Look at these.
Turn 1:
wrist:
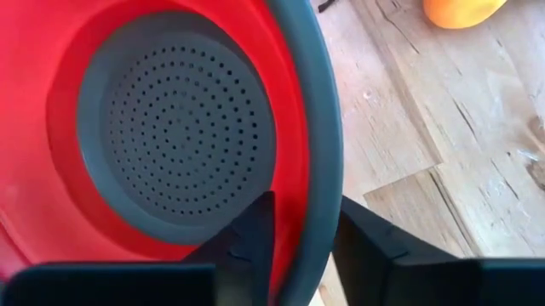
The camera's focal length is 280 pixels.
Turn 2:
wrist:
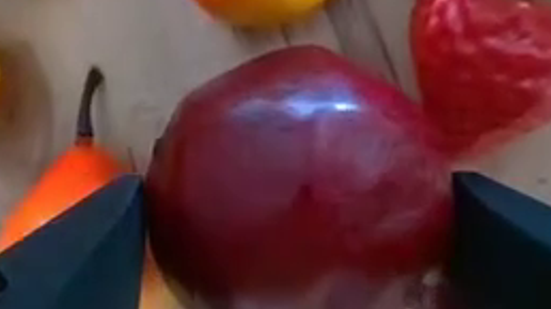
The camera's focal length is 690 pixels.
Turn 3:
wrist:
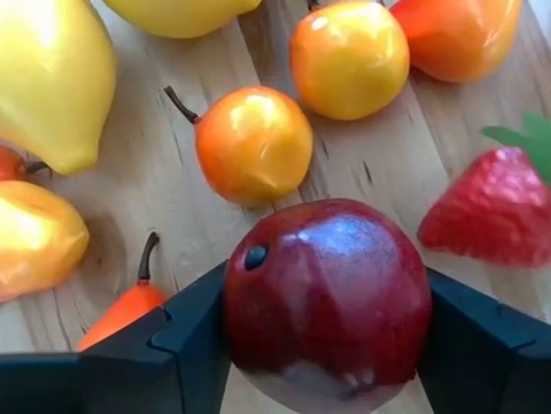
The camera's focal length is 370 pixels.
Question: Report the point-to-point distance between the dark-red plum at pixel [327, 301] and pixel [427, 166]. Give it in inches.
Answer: 2.5 in

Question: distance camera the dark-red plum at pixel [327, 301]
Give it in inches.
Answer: 2.7 in

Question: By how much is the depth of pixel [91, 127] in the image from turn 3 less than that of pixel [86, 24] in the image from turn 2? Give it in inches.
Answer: 1.3 in

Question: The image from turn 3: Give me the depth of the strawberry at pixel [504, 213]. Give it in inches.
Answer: 3.4 in

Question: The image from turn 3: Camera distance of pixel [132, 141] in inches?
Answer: 4.7 in

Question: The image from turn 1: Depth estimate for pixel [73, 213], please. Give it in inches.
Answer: 6.5 in

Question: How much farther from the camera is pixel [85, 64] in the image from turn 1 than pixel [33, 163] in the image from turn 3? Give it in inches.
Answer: 1.8 in

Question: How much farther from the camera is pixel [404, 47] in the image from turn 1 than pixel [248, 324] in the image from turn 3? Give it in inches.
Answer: 2.5 in

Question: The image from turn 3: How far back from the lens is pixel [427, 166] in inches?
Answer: 4.3 in

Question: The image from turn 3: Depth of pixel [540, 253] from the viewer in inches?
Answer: 3.2 in

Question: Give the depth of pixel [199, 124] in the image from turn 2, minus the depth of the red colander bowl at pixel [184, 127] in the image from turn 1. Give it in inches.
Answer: -2.5 in

